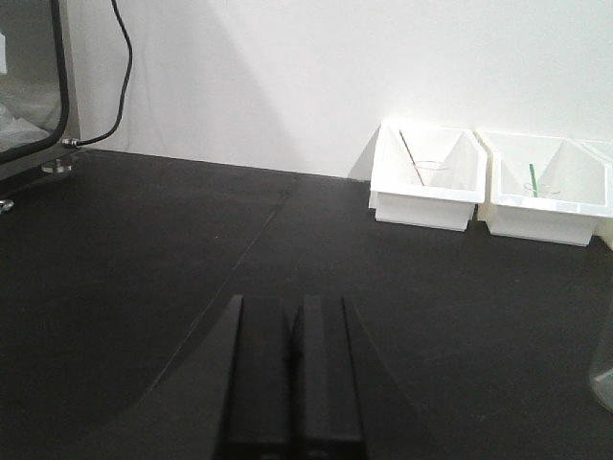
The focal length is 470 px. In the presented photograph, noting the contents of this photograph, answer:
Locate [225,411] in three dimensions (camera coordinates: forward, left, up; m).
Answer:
(0.072, 0.011, -0.031)

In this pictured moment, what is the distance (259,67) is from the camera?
33.99 inches

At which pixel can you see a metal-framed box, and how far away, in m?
(34, 86), 0.749 m

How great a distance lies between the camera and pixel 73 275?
0.498 m

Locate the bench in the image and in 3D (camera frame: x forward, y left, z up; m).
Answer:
(144, 250), at (0.562, 0.180, -0.050)

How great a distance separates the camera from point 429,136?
0.832 meters

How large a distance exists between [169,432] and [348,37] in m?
0.827

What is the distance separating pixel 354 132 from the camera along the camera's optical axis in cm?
87.0

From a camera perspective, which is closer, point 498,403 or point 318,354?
point 318,354

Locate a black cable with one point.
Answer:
(128,67)

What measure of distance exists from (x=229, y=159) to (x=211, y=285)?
47.3 cm

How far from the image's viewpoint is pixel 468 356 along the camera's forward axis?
1.349 feet

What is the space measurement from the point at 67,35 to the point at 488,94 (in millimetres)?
711

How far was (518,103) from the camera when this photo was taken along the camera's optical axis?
2.635 ft

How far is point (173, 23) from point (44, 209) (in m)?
0.414

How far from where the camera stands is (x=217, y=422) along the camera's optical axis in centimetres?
6.7

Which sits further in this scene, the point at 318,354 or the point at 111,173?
the point at 111,173

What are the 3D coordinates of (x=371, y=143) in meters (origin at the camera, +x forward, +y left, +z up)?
(0.870, -0.139, 0.120)

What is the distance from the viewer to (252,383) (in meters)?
0.083
